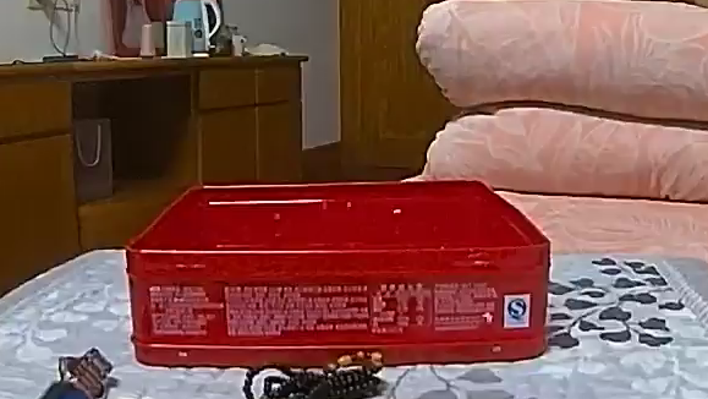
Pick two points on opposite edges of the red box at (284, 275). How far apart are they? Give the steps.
True size ≈ 23.7 cm
Endpoints: (129, 279), (547, 269)
Size in pixels = sqrt((547 - 129)^2 + (279 - 269)^2) = 418 px
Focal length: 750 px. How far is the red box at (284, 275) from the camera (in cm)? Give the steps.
Distance = focal length * true size / size in pixels = 750 * 23.7 / 418 = 42.5 cm
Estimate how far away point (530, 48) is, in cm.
114.5
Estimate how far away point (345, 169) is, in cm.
420.6
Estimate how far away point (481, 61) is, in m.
1.182
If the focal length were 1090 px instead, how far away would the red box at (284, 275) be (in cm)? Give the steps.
Distance = focal length * true size / size in pixels = 1090 * 23.7 / 418 = 61.8 cm
